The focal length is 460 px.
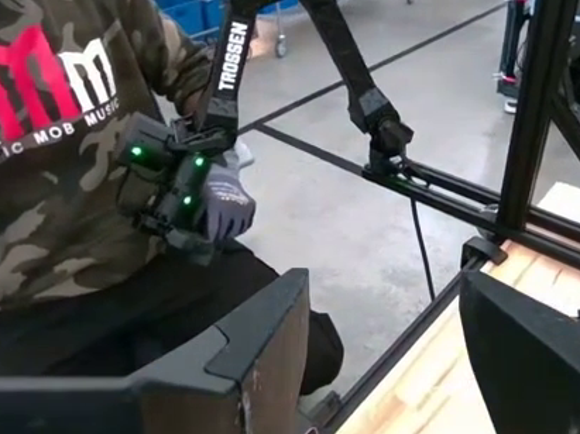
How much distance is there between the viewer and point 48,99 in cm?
61.6

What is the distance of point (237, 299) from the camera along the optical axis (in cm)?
78.1

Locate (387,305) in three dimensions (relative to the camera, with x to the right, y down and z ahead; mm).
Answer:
(340, 304, 1553)

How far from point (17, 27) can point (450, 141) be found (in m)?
2.047

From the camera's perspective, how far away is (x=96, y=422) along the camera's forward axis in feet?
0.121

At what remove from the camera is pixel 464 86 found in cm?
274.8

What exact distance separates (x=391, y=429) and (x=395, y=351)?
0.093m

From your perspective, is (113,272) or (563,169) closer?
(113,272)

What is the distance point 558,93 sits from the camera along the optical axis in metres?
0.478

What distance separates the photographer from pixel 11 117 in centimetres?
59.6

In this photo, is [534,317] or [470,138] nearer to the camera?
[534,317]

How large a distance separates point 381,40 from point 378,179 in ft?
9.975

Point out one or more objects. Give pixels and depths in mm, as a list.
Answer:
- person (33, 120): 612 mm

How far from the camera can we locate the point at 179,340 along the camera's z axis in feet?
2.559

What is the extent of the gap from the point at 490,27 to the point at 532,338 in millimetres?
4147

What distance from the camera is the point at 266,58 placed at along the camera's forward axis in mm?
3573

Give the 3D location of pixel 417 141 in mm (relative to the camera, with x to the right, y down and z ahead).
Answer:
(661, -392, 2295)

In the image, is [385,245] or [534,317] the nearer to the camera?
[534,317]
